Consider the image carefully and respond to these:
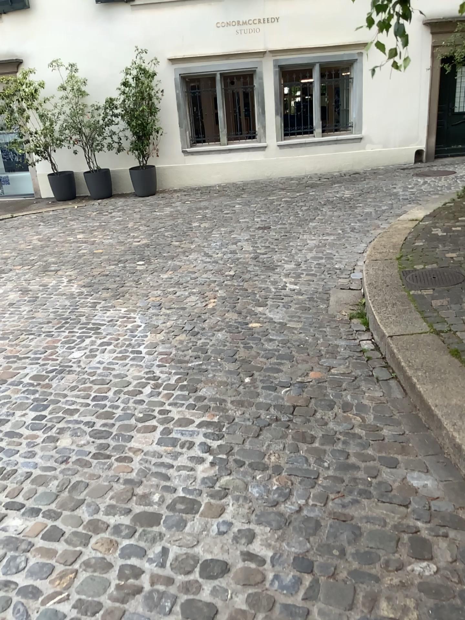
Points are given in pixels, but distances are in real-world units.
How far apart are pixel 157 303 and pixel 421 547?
125 inches

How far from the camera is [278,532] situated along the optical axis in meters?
1.95

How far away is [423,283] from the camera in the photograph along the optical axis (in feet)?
13.3

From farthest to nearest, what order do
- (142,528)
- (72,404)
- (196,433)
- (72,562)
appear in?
(72,404) → (196,433) → (142,528) → (72,562)

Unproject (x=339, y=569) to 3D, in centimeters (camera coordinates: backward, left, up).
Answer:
(-177, -37, -91)

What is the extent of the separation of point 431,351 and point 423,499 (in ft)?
3.77

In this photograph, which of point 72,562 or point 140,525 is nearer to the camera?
point 72,562

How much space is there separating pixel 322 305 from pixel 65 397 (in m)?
2.17

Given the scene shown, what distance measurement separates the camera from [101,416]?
9.48ft

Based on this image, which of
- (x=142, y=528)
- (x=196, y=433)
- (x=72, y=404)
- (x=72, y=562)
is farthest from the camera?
(x=72, y=404)

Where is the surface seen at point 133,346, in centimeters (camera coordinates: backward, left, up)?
(-375, 72, -31)

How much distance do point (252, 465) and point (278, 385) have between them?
2.51 ft

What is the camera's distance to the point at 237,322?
4.02 meters

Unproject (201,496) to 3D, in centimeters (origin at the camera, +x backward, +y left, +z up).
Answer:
(-219, 13, -82)

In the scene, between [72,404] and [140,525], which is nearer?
[140,525]

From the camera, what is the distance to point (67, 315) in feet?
14.7

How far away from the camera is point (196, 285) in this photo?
493cm

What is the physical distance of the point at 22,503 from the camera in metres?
2.25

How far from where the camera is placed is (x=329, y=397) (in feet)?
9.45

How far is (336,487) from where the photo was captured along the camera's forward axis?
7.09 ft

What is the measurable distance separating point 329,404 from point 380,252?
254 cm

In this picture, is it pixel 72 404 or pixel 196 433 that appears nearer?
pixel 196 433

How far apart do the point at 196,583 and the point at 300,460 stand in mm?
769
